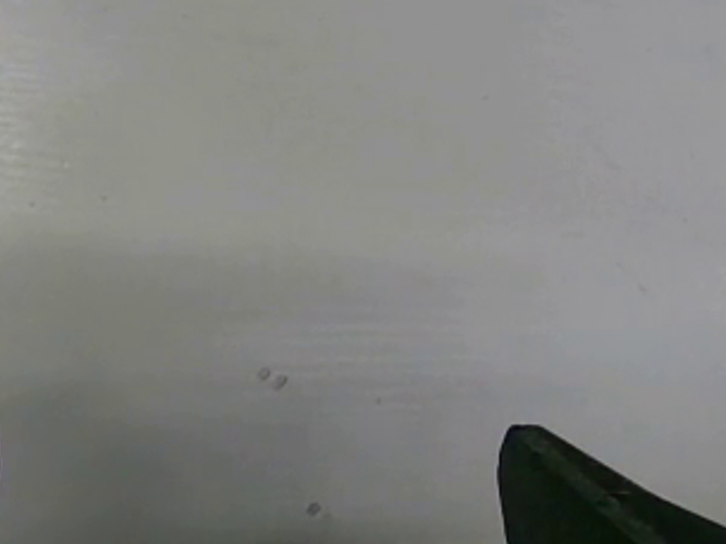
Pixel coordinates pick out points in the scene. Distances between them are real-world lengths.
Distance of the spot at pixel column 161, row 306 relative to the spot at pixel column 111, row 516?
0.057 meters.

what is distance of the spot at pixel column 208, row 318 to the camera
0.246 meters.

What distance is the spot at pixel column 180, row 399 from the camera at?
0.244 meters.

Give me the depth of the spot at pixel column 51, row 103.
0.228 meters.

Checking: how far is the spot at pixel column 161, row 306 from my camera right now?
0.241 meters.

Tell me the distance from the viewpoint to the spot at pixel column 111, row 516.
0.238 meters.

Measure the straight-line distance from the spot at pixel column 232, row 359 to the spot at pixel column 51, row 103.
0.080 meters.

